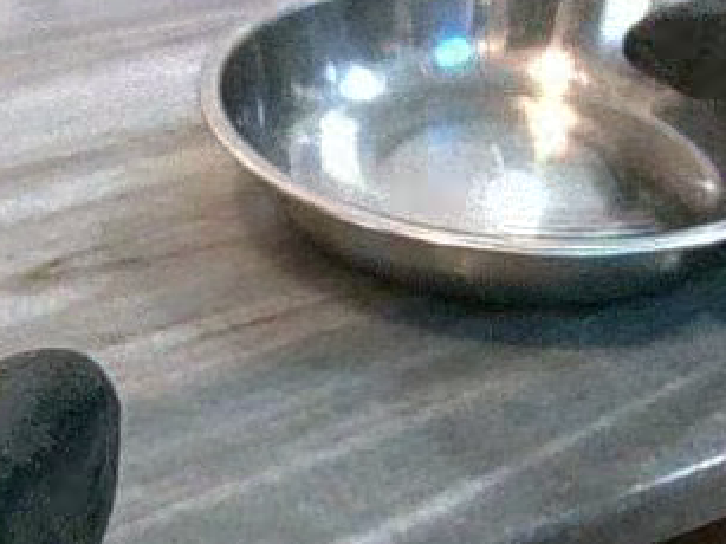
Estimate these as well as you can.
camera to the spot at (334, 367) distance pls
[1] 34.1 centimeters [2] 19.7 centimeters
2
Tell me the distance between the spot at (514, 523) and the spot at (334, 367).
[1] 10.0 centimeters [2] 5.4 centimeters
2
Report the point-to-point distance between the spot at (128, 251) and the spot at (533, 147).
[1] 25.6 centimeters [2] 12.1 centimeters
2
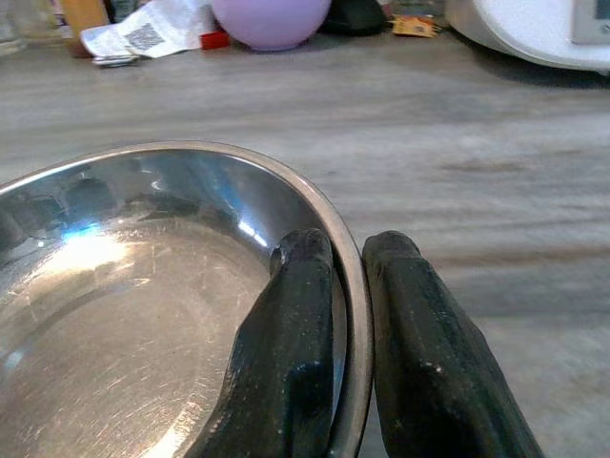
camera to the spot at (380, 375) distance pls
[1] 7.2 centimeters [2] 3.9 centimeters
1
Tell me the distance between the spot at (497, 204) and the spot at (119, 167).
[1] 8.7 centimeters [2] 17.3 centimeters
2
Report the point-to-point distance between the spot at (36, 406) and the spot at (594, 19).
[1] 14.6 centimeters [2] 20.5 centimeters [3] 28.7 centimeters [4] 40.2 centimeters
4
